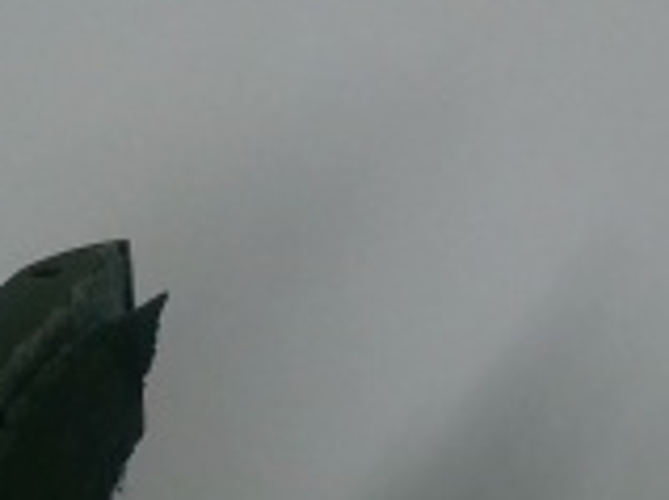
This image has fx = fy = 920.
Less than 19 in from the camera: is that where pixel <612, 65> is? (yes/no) Yes
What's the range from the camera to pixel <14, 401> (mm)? 73 mm
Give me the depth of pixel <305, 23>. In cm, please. 20.3 cm
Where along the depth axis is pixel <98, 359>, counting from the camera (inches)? 3.5 in
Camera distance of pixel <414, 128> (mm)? 190 mm
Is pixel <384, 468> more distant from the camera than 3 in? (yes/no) Yes
